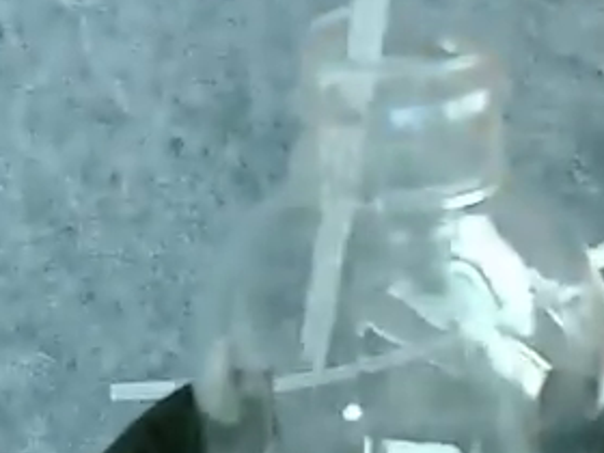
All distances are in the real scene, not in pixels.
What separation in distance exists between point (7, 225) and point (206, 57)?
63mm

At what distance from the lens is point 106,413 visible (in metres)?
0.22

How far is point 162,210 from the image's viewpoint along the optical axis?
23.8 centimetres

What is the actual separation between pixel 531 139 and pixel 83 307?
4.58 inches

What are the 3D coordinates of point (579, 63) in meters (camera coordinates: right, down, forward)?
(0.074, -0.044, 0.255)

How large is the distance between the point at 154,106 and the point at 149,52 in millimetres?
16

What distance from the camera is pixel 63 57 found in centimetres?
25.4

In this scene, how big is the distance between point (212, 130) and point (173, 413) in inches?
5.50

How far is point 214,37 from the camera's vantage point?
10.12 inches

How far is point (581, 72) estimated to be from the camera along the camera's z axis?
25.4cm

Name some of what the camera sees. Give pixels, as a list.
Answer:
- clear round plastic bottle (397, 313)

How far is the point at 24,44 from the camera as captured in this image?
25.6 cm

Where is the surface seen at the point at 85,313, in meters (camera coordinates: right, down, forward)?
(-0.048, 0.020, 0.229)

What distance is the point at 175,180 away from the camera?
0.24 metres

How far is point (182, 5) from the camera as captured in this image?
0.855 ft
